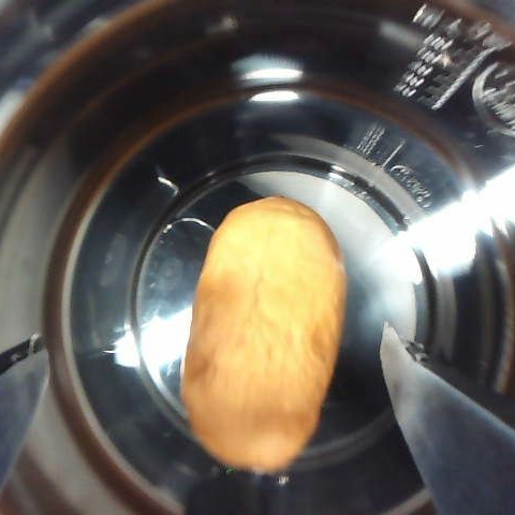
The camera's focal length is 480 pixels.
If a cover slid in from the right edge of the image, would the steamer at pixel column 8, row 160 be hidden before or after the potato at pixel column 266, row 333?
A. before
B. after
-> B
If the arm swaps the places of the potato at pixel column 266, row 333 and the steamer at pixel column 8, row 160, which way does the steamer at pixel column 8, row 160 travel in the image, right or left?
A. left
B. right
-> B
